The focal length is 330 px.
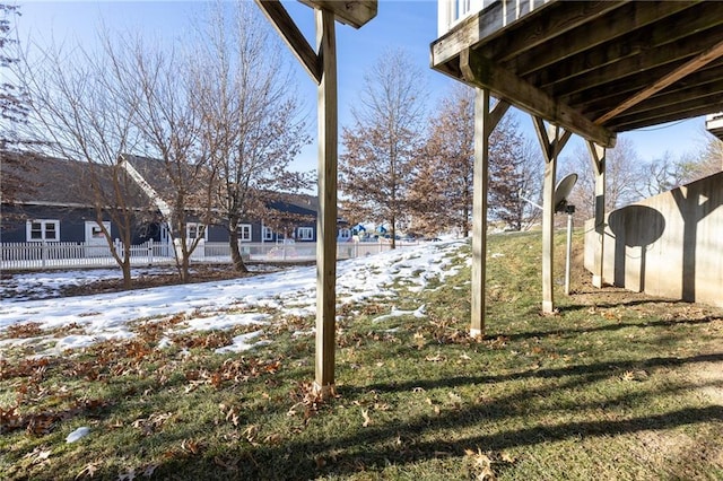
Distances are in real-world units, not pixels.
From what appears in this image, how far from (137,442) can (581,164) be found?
1382 inches

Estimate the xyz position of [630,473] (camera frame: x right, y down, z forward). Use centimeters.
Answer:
(149, 129, 179)

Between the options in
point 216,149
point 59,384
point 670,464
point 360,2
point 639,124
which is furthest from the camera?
point 216,149

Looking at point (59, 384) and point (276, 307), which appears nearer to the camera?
point (59, 384)

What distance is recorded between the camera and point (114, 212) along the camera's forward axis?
10.0 metres

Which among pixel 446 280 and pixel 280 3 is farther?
pixel 446 280

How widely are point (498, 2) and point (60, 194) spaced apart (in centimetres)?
1940

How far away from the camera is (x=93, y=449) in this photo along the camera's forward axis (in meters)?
2.04

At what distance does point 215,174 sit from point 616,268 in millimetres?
11709

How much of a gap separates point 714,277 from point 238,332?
682cm

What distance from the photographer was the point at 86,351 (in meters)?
3.78

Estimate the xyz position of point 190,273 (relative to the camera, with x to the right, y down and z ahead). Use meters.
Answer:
(-6.35, 1.24, 12.07)

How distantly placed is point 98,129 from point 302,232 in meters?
18.2

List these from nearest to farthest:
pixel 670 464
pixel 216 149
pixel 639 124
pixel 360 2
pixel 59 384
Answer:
pixel 670 464, pixel 360 2, pixel 59 384, pixel 639 124, pixel 216 149

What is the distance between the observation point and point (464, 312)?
504 cm

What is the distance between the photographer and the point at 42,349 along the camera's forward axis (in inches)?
153

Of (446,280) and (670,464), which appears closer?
(670,464)

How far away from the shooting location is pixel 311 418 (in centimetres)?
233

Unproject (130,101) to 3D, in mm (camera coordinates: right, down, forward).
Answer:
(-6817, -4117, 9594)

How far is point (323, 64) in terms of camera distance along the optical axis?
2404 millimetres

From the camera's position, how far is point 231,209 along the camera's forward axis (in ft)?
41.7

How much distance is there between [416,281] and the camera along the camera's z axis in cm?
731

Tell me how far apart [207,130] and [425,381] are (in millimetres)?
10918
